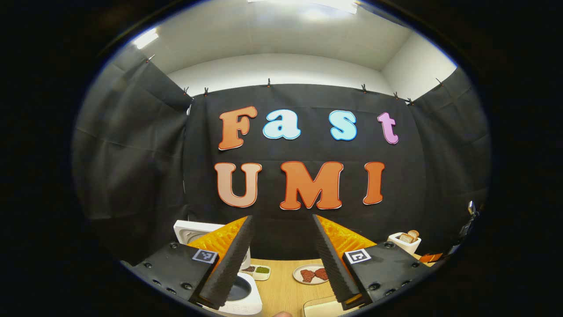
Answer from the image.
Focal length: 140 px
> What's the distance from my viewpoint to the spot at pixel x=195, y=192? A rough figure will do.
93 cm.
> Tell me how far into the scene the spot at pixel x=357, y=223 sits, measured from the camera. A rough figure will do.
73 cm.
> what depth is the spot at pixel x=388, y=211 at
A rough figure will do.
70 cm.
> does the spot at pixel x=261, y=91 exceed 170 cm in distance from the camera
True or false?
False.
> How far do you reckon the spot at pixel x=316, y=188 is from the spot at pixel x=195, y=192? A rough figure will do.
89 cm.
